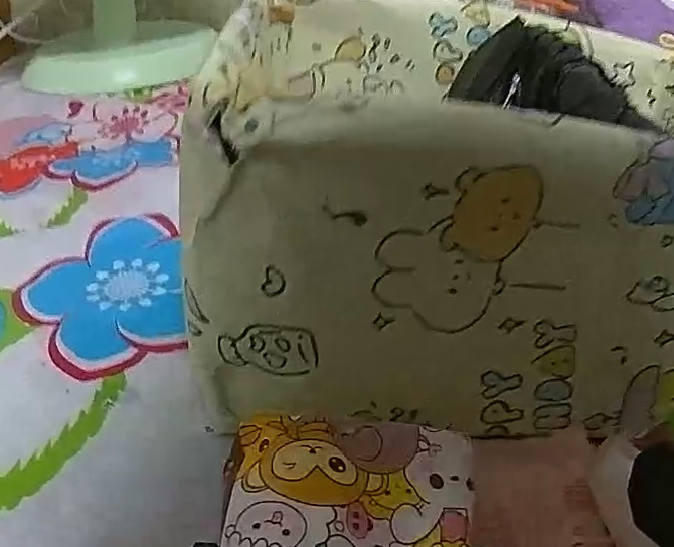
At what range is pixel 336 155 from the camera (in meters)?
0.110

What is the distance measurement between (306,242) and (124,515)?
0.085 m

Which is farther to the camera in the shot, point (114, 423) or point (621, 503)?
point (114, 423)

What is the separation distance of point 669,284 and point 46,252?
226mm

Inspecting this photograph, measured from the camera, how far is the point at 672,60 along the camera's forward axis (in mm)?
245

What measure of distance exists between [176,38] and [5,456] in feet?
1.315

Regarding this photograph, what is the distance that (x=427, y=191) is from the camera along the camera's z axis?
0.387 ft

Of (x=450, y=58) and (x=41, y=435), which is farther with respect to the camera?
(x=450, y=58)

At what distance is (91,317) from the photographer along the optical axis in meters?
0.206

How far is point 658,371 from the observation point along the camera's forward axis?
0.151m

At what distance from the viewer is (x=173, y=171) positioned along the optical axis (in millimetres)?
304

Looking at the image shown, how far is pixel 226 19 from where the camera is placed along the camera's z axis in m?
0.568

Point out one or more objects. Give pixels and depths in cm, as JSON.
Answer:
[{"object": "pink cloth", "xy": [545, 513], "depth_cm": 13.4}, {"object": "pale green fabric storage box", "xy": [493, 292], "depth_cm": 13.5}]

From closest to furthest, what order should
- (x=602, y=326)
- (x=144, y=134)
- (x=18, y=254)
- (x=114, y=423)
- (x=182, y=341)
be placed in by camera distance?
(x=602, y=326)
(x=114, y=423)
(x=182, y=341)
(x=18, y=254)
(x=144, y=134)

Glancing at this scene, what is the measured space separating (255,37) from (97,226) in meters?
0.119

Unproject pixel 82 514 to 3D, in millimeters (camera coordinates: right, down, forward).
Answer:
(-66, 60, 141)

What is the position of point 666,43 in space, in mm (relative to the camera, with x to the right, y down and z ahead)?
(279, -214, 460)

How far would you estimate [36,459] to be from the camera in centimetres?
15.4
